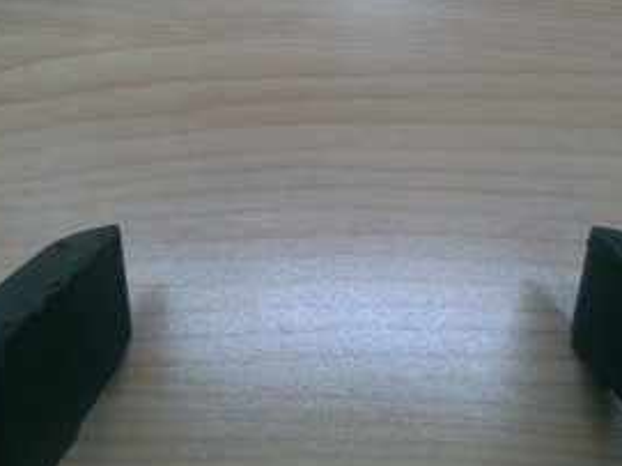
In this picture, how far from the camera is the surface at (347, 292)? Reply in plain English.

The surface at (347, 292) appears at a camera distance of 11 centimeters.

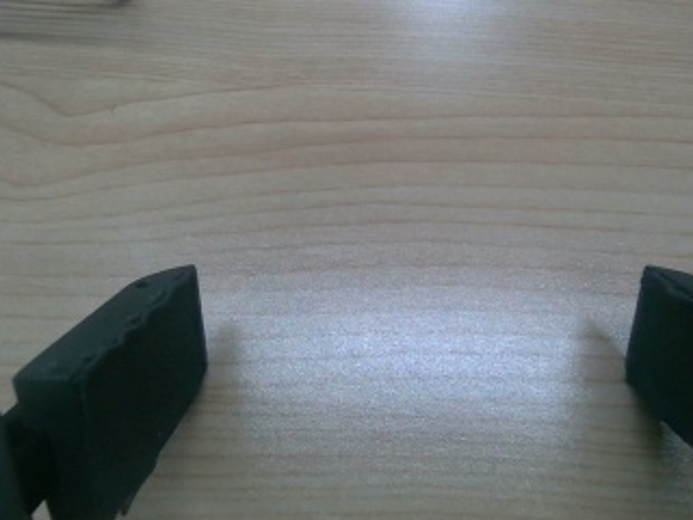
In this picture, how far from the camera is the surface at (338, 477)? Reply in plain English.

The surface at (338, 477) appears at a camera distance of 9 centimeters.

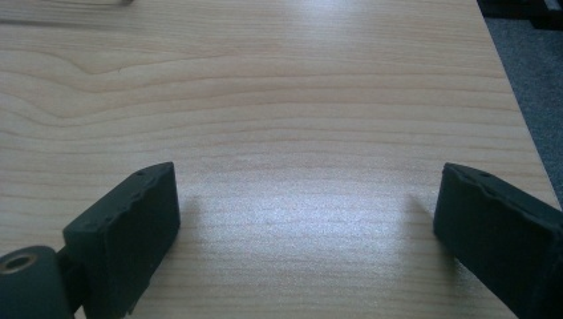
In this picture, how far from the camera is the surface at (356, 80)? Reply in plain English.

The surface at (356, 80) appears at a camera distance of 13 centimeters.

